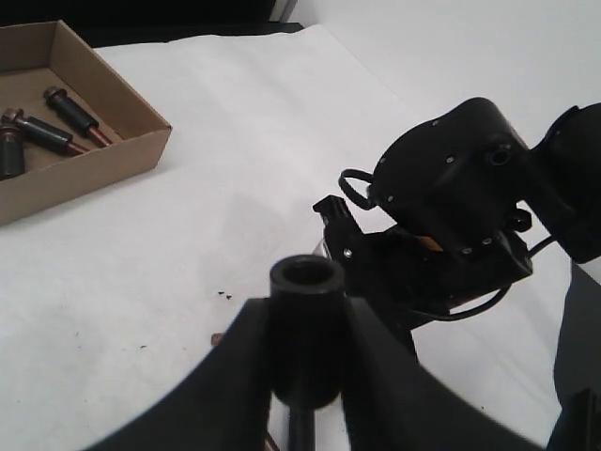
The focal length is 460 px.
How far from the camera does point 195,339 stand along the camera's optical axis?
0.334 metres

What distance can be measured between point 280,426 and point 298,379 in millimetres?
242

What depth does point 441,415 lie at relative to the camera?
6.8cm

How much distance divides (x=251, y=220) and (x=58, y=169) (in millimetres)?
175

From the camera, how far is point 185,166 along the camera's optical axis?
448mm

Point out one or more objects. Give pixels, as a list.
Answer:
- black sleeve (307,283)

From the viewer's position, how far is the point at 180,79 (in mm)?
542

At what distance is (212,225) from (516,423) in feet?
1.097

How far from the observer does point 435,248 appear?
0.851 feet

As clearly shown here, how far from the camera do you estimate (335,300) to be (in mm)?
103

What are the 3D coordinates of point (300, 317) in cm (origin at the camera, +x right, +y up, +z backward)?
(0.0, -2.4, -10.1)

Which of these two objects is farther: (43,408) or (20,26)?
(20,26)

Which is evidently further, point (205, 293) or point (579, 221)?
point (205, 293)

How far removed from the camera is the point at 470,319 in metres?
0.505

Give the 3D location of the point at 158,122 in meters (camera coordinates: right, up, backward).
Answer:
(-0.122, 0.071, -0.399)

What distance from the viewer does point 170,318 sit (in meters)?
0.336

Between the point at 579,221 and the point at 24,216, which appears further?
the point at 24,216

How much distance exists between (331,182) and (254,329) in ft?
1.518
